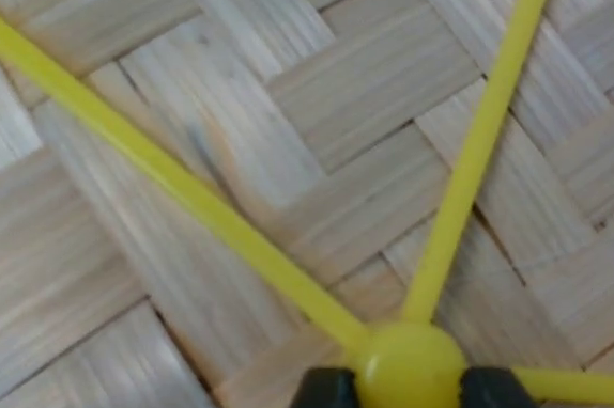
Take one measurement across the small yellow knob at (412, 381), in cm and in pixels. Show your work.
True size ≈ 1.2 cm
Endpoints: (356, 381), (458, 381)
Size in the image = 458 - 356 = 102 px
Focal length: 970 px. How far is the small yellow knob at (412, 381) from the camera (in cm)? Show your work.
Distance from the camera = focal length · true size / size in the image = 970 · 1.2 / 102 = 11.4 cm
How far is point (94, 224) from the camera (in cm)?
12.1
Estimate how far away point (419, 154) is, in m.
0.134
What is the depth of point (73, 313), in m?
0.117
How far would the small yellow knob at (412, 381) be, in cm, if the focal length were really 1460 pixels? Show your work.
Distance from the camera = focal length · true size / size in the image = 1460 · 1.2 / 102 = 17.2 cm
